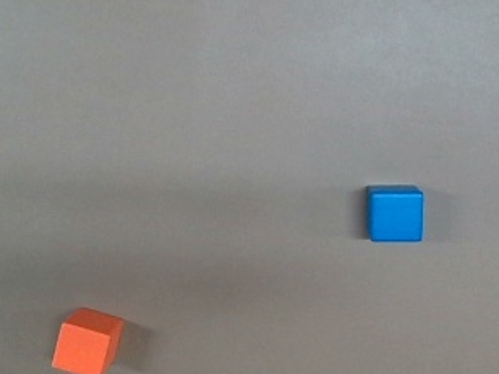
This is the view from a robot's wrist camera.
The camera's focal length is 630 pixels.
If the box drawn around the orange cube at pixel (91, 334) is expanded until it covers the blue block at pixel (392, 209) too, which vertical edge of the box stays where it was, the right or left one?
left
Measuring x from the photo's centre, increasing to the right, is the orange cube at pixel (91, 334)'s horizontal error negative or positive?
negative
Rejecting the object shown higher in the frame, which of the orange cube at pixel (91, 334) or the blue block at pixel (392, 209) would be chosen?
the orange cube
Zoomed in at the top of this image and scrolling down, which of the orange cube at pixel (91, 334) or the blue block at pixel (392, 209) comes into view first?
the blue block
